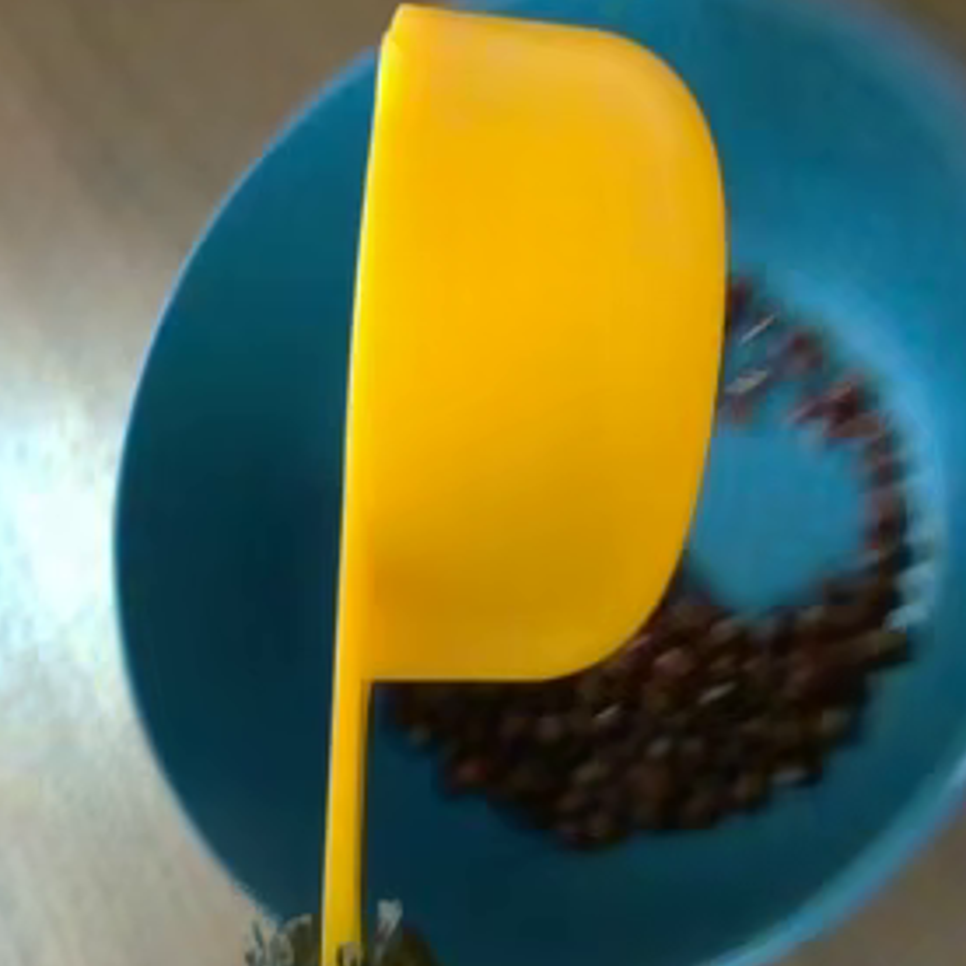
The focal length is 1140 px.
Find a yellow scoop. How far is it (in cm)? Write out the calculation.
Position in the image: (540, 232)
Endpoints: (346, 487), (692, 510)
Size in the image = √((692 − 346)² + (510 − 487)²) = 347 px
True size ≈ 3.1 cm
Depth = focal length × true size / size in the image = 1140 × 3.1 / 347 = 10.2 cm
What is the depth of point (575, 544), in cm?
10.0
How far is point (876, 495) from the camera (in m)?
0.204
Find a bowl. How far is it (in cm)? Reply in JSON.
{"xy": [883, 194], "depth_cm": 18.2}
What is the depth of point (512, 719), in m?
0.238
